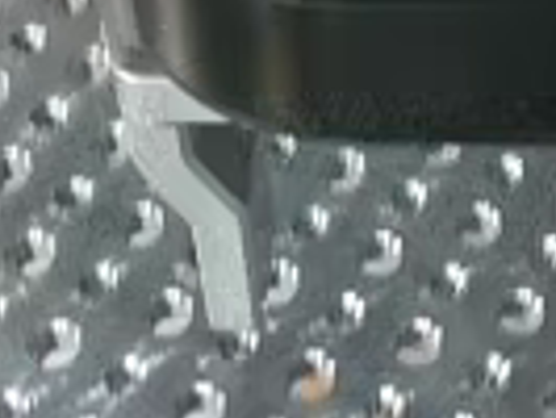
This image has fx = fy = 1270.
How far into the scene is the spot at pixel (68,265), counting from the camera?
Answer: Approx. 23.4 cm.
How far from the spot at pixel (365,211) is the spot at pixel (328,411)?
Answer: Approx. 4.2 cm.
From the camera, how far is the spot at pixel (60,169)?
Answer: Approx. 24.6 cm.
